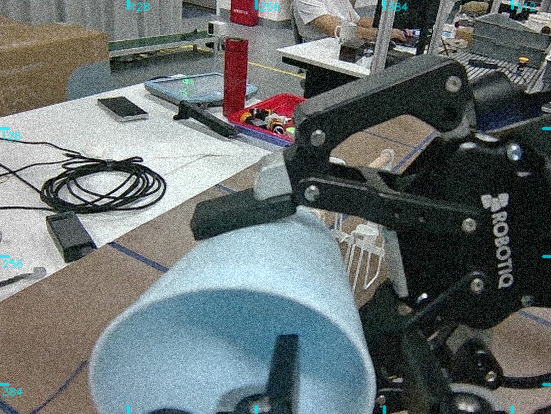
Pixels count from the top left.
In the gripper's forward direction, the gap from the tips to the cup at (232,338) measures 1.9 centimeters.
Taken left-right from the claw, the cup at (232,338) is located 4.6 centimeters left.
